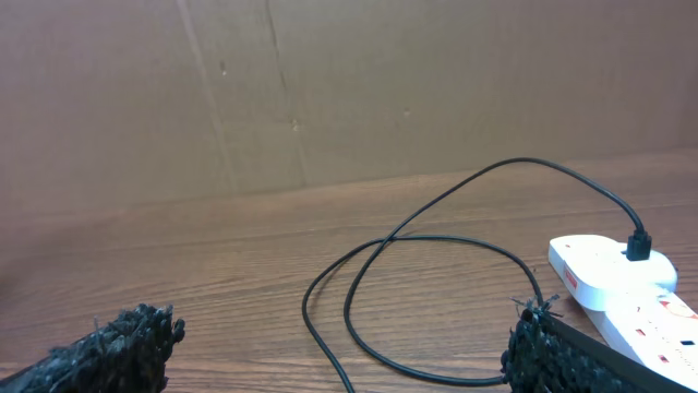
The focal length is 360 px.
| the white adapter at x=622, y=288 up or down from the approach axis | Down. |
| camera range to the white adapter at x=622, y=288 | 0.26 m. |
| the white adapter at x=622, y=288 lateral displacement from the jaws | Right: 0.21 m. |
